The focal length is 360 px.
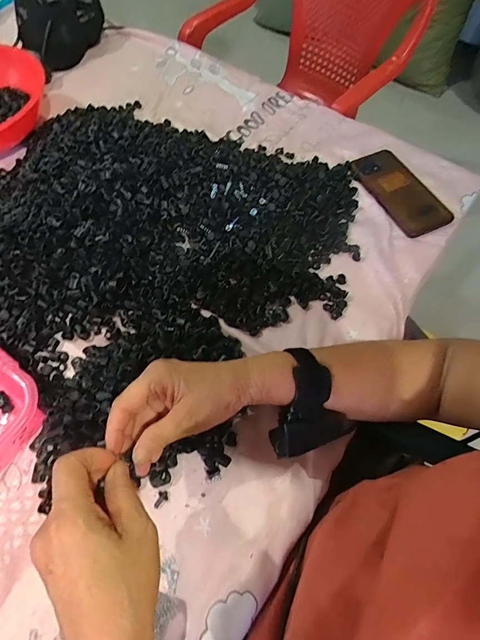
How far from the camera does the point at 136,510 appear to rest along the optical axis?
25.2cm

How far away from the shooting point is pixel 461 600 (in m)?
0.201

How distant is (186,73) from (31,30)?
308 mm

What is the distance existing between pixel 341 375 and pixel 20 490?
0.347 meters

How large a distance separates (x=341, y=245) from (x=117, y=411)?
0.355 m

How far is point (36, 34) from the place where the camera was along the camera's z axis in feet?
2.282

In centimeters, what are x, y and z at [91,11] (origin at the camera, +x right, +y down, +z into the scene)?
(-31.7, -65.8, 76.6)

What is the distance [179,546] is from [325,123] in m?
0.661

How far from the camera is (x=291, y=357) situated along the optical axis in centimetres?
34.3

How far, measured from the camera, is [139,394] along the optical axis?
0.299 m

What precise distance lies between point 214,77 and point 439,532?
77.5 centimetres

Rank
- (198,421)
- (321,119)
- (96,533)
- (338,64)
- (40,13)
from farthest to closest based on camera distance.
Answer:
(338,64)
(40,13)
(321,119)
(198,421)
(96,533)

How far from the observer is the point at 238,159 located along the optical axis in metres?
0.517

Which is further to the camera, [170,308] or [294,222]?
[294,222]

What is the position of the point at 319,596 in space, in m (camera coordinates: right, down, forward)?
(0.060, 0.210, 0.272)

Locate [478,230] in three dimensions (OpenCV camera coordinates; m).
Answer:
(0.679, -0.254, 1.024)

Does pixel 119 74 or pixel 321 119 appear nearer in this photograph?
pixel 321 119

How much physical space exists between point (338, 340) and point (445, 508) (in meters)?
0.215

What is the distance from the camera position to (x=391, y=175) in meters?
0.541

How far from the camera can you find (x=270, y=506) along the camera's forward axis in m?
0.361

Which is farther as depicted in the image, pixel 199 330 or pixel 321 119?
pixel 321 119

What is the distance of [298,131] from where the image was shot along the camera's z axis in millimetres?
616

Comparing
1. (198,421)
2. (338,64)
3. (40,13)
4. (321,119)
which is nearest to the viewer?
(198,421)
